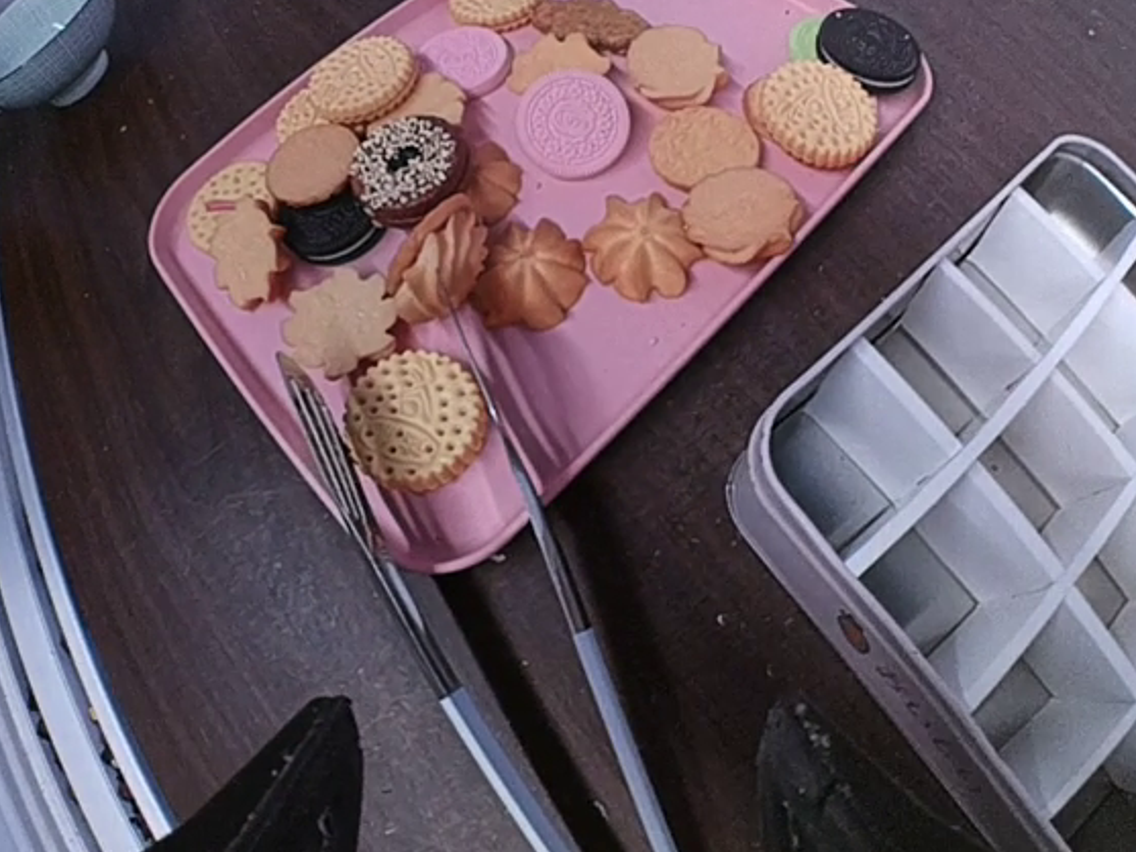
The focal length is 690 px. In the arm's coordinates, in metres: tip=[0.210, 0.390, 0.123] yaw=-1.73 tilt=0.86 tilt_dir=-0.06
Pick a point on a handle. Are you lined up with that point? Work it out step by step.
Handle: pixel (510, 787)
Spot straight below the gripper: (593, 705)
Error right in the image ≈ -0.023 m
Error up in the image ≈ -0.024 m
Image right, in the arm's axes = (cos(yaw), sin(yaw)) = (cos(-1.73), sin(-1.73)) = (-0.159, -0.987)
Image up, in the arm's axes = (-sin(yaw), cos(yaw)) = (0.987, -0.159)
Move = error right × image right + error up × image up = -0.023 × (-0.159, -0.987) + (-0.024) × (0.987, -0.159) = (-0.020, 0.027) m
New position = tip + move = (0.210, 0.390) + (-0.020, 0.027) = (0.190, 0.417) m
Length of the move = √((-0.020)² + 0.027²) = 0.034 m
Lined up (within 0.02 m)? 0.034 ≥ 0.02, so no
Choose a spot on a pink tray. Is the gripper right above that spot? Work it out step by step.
Pink tray: pixel (570, 384)
Spot straight below the gripper: (593, 705)
Error right in the image ≈ -0.006 m
Error up in the image ≈ 0.101 m
Image right, in the arm's axes = (cos(yaw), sin(yaw)) = (cos(-1.73), sin(-1.73)) = (-0.159, -0.987)
Image up, in the arm's axes = (-sin(yaw), cos(yaw)) = (0.987, -0.159)
Move = error right × image right + error up × image up = -0.006 × (-0.159, -0.987) + 0.101 × (0.987, -0.159) = (0.101, -0.010) m
New position = tip + move = (0.210, 0.390) + (0.101, -0.010) = (0.311, 0.380) m
Length of the move = √(0.101² + (-0.010)²) = 0.101 m
Lined up (within 0.02 m)? 0.101 ≥ 0.02, so no
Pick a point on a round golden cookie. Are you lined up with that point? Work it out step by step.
Round golden cookie: pixel (417, 410)
Spot straight below the gripper: (593, 705)
Error right in the image ≈ -0.054 m
Error up in the image ≈ 0.091 m
Image right, in the arm's axes = (cos(yaw), sin(yaw)) = (cos(-1.73), sin(-1.73)) = (-0.159, -0.987)
Image up, in the arm's axes = (-sin(yaw), cos(yaw)) = (0.987, -0.159)
Move = error right × image right + error up × image up = -0.054 × (-0.159, -0.987) + 0.091 × (0.987, -0.159) = (0.098, 0.039) m
New position = tip + move = (0.210, 0.390) + (0.098, 0.039) = (0.308, 0.429) m
Length of the move = √(0.098² + 0.039²) = 0.105 m
Lined up (within 0.02 m)? 0.105 ≥ 0.02, so no
